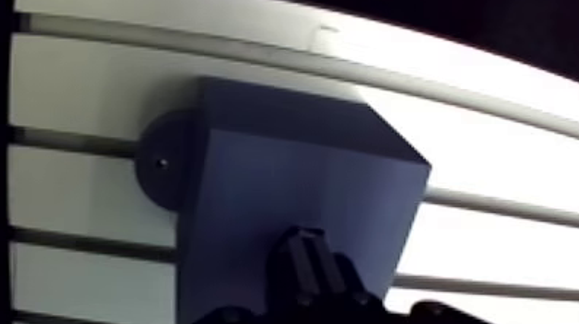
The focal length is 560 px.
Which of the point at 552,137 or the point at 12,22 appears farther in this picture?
the point at 552,137

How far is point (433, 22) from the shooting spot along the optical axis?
0.788ft

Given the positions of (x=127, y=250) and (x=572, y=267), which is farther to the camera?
(x=572, y=267)

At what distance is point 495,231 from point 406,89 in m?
0.10

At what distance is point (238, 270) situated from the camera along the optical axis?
7.23 inches

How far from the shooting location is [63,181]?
23.4 centimetres

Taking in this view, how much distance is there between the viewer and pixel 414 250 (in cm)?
28.0

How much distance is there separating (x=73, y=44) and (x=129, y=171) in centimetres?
6.1

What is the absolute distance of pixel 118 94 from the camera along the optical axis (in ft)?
0.74

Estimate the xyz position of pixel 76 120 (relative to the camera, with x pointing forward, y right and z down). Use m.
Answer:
(0.225, -0.089, -0.019)

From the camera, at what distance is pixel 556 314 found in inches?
12.70

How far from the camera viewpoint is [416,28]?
0.24 m

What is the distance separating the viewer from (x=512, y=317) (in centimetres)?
31.5

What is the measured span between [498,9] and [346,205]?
13.3 cm

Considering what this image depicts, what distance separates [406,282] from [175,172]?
0.465ft

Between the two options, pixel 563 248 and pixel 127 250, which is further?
pixel 563 248

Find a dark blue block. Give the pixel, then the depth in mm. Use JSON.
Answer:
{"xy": [301, 167], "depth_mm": 175}

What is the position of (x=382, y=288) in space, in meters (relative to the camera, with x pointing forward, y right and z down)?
(0.197, 0.034, 0.045)
